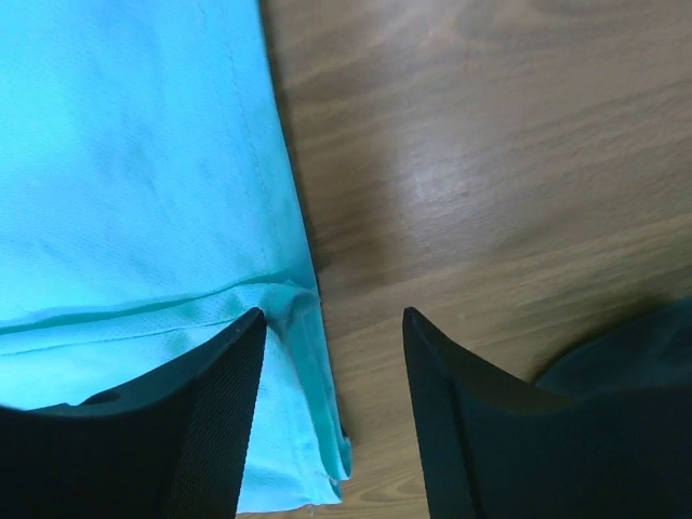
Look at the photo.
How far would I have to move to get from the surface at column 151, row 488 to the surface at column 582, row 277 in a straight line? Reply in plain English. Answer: Approximately 169 mm.
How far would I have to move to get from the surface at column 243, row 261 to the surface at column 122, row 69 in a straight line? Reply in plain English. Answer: Approximately 72 mm.
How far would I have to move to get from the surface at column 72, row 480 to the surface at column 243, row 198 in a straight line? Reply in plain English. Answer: Approximately 107 mm.
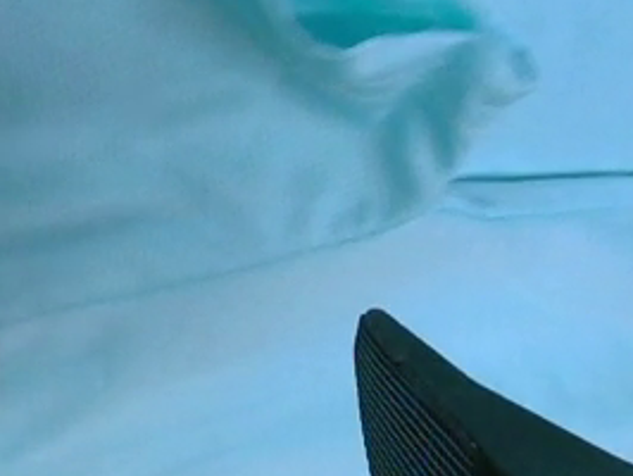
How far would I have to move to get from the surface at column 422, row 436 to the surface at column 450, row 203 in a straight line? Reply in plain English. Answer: Approximately 147 mm.
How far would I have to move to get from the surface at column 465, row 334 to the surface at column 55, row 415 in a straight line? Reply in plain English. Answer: Approximately 122 mm.
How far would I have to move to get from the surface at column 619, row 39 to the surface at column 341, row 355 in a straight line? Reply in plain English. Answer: Approximately 111 mm.
